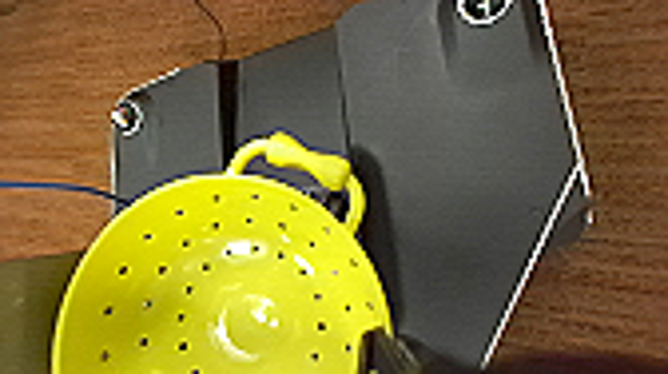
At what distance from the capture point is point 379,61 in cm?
43.2

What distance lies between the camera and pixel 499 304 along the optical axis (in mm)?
343

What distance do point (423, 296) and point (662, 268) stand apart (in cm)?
35.8

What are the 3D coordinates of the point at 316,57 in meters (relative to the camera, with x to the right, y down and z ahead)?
(-0.024, -0.186, 0.517)

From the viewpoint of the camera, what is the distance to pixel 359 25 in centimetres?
44.7

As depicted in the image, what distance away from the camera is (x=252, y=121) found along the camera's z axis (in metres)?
0.542

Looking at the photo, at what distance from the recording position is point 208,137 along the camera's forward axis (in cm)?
52.3

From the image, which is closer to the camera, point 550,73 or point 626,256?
point 550,73

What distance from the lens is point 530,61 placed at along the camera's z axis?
0.368 metres

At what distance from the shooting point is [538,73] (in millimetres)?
364

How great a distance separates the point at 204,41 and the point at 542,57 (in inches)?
27.66

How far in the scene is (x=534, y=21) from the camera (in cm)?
36.9

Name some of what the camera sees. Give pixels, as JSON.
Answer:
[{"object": "lime-yellow perforated bowl", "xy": [224, 284]}]

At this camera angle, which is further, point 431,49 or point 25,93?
point 25,93

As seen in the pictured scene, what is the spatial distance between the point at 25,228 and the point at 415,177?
1.216 m

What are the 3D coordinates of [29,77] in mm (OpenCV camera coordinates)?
(-870, -314, 1028)

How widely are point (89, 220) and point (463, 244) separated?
1005 mm

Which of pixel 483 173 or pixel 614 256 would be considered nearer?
pixel 483 173
